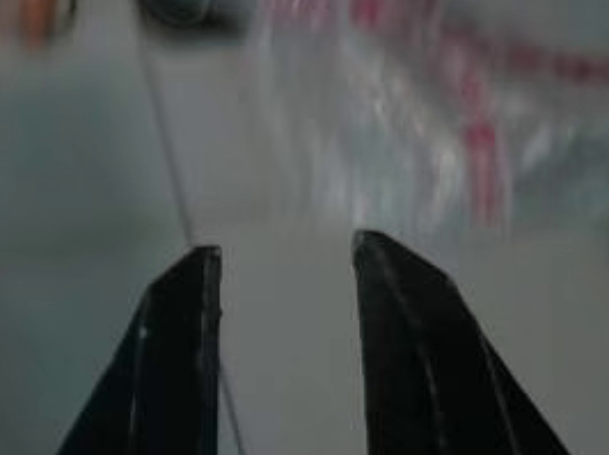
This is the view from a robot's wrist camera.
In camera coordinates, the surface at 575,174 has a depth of 98.8 centimeters.
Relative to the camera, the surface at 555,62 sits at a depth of 90.4 centimeters.
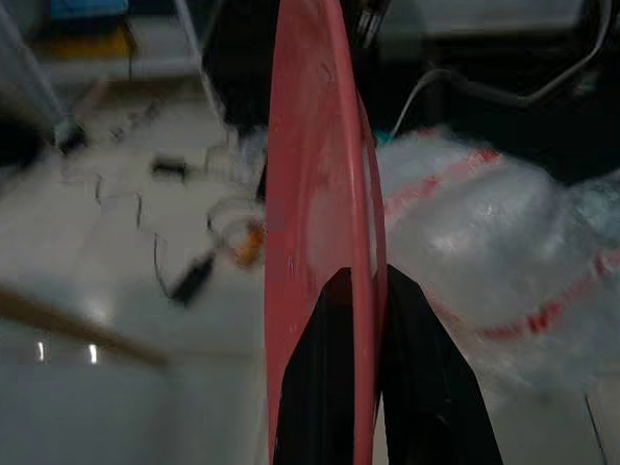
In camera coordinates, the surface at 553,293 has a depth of 69.6 centimeters.
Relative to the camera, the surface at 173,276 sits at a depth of 104.3 centimeters.
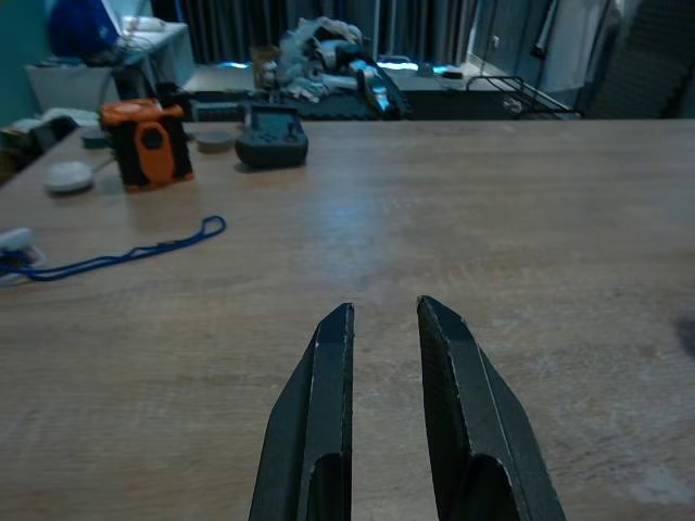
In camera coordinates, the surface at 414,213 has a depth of 49.2 centimeters.
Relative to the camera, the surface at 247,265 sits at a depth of 40.0 centimeters.
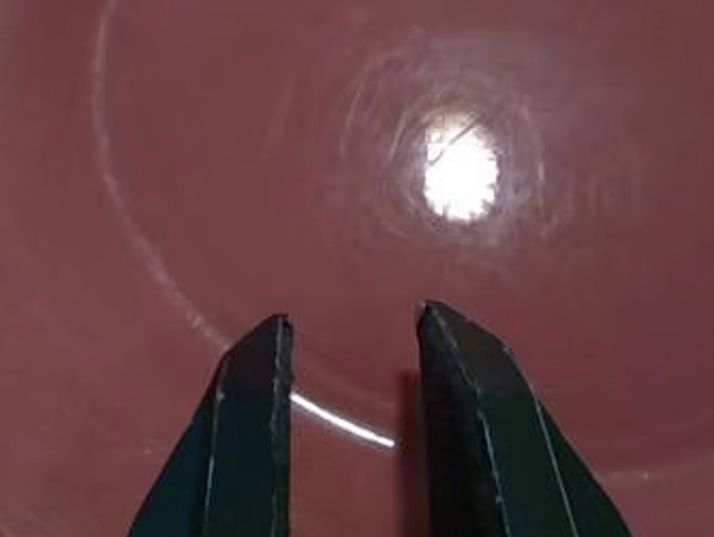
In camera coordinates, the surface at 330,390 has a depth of 11.7 centimeters.
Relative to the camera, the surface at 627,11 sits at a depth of 14.6 centimeters.
